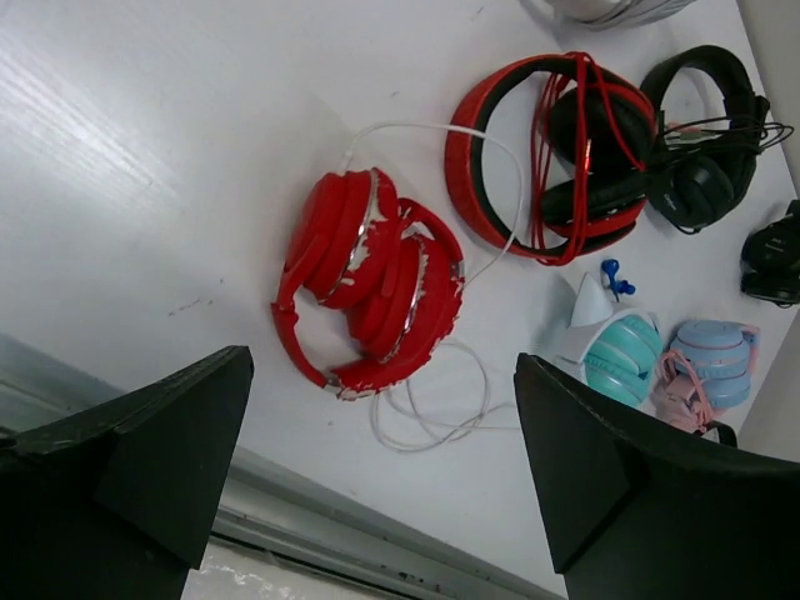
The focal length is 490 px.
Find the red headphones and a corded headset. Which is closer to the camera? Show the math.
Red headphones: at (359, 253), depth ≈ 28.0 cm
Corded headset: at (770, 253), depth ≈ 66.8 cm
Compare the depths: 28.0 < 66.8
Answer: red headphones
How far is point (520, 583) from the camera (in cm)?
55.8
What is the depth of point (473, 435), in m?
0.468
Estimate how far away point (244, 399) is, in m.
0.145
